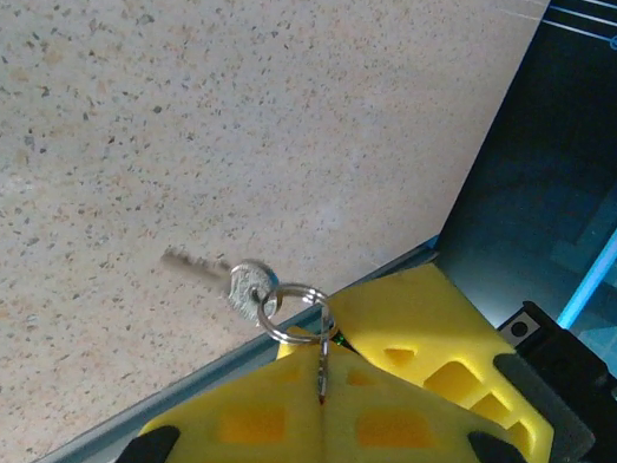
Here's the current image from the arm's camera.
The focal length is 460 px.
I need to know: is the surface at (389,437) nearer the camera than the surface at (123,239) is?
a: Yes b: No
a
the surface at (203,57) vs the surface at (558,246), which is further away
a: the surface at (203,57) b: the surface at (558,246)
b
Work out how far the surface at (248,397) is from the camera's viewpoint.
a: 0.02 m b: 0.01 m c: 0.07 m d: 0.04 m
c
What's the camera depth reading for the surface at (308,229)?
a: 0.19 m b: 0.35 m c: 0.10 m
b
